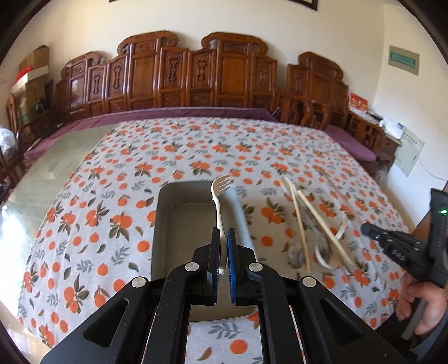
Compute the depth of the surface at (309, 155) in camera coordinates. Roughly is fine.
About 52 centimetres
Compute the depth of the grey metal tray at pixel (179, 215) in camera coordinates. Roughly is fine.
About 29 centimetres
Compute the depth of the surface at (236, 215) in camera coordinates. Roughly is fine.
About 28 centimetres
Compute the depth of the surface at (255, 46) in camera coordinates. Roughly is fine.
About 99 centimetres
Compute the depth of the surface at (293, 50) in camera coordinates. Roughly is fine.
About 102 centimetres
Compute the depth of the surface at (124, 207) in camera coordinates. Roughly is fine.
About 29 centimetres
